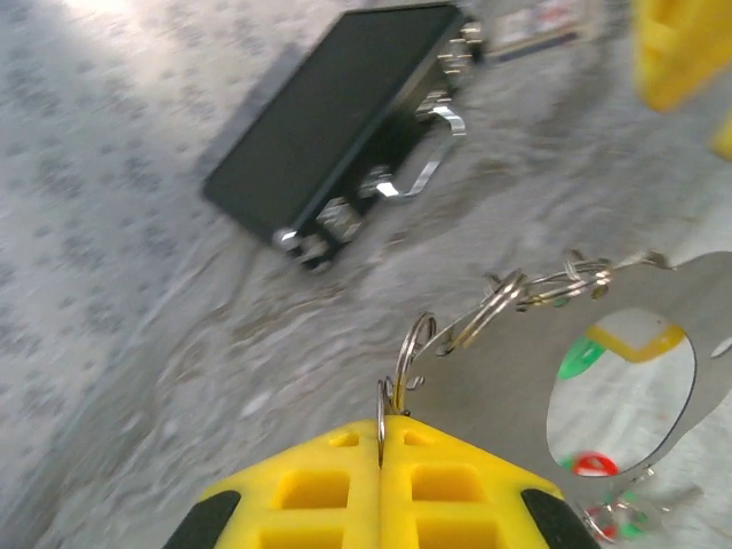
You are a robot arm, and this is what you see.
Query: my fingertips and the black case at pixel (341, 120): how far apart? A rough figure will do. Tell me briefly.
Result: About 38 cm straight-line.
